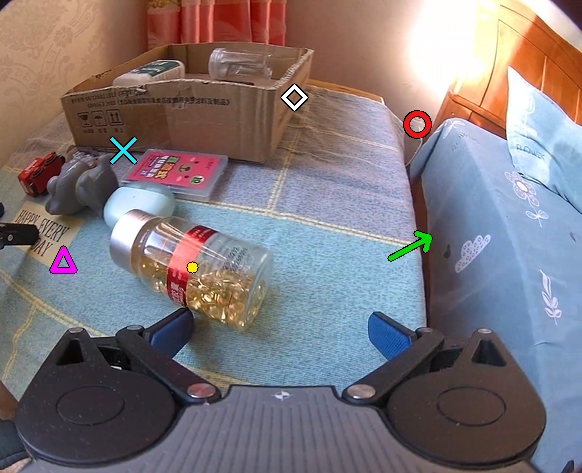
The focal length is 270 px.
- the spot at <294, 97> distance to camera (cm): 27.8
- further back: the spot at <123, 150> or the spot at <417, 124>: spot at <417, 124>
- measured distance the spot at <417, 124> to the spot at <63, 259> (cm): 125.0
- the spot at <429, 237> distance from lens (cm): 76.4
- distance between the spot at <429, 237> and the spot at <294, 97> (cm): 67.8
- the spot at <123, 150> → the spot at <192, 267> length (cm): 21.2
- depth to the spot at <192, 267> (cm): 12.4
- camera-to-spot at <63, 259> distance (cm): 16.5
